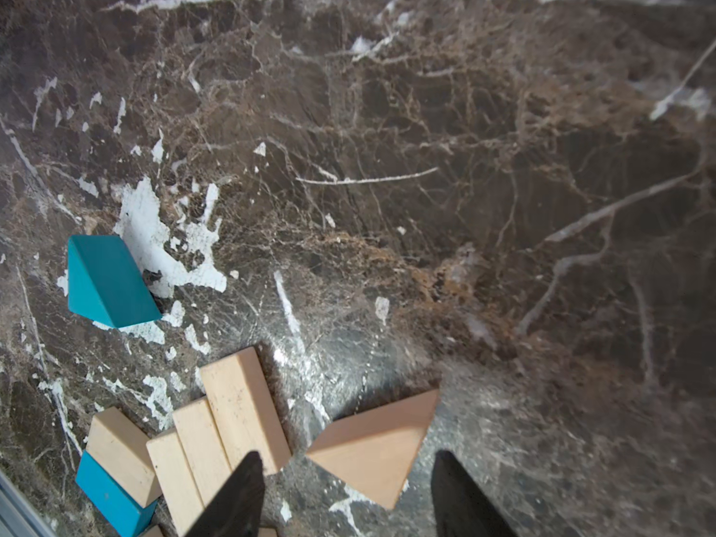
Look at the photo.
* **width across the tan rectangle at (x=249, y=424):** 3.2 centimetres.
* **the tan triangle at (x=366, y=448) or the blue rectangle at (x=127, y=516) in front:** The tan triangle.
